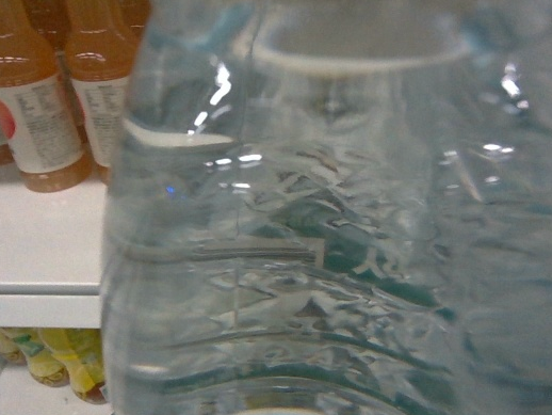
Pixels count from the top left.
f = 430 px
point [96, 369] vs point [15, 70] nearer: Point [15, 70].
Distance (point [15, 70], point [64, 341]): 30.0 cm.
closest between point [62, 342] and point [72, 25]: Point [72, 25].
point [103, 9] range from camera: 34.8 cm.
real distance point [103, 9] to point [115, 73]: 5.2 cm.
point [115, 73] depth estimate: 36.3 cm.
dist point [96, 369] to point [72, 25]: 39.6 cm.
